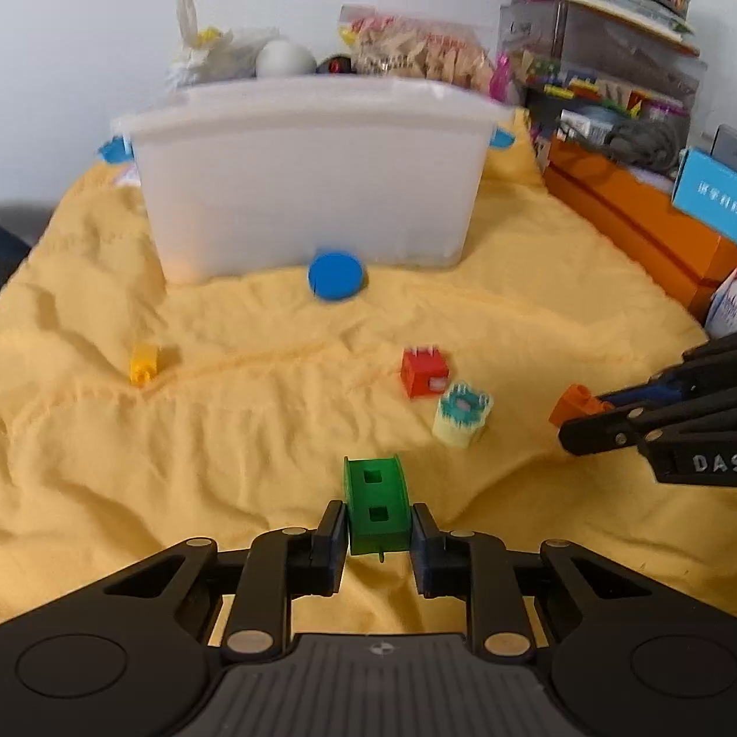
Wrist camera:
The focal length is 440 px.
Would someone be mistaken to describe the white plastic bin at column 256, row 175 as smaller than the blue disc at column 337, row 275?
yes
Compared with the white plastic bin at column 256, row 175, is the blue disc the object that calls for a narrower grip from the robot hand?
yes
